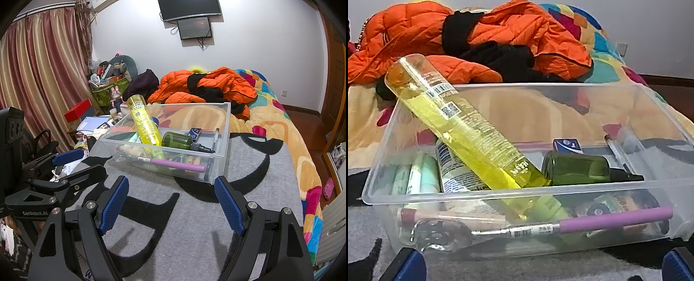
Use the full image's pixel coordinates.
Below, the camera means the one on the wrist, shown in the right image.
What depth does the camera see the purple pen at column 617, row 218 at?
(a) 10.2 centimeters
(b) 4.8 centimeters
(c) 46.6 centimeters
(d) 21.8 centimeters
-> (d)
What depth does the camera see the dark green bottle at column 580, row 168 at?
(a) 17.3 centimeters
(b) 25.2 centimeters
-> (b)
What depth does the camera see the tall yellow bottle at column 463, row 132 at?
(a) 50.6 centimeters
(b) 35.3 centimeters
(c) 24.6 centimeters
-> (c)
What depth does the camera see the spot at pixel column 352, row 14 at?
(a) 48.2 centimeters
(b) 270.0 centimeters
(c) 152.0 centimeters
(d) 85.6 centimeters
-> (c)
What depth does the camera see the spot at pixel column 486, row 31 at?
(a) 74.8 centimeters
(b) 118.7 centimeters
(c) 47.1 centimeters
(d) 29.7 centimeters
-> (a)
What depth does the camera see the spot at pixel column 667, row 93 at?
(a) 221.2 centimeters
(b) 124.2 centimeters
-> (a)
